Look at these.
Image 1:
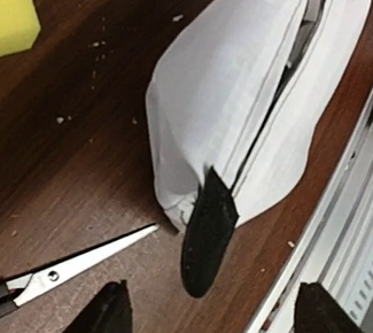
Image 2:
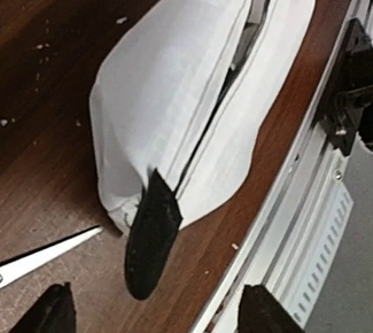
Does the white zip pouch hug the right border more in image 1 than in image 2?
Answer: yes
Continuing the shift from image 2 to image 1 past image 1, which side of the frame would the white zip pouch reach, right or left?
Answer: right
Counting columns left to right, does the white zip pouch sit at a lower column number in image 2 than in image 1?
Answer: yes
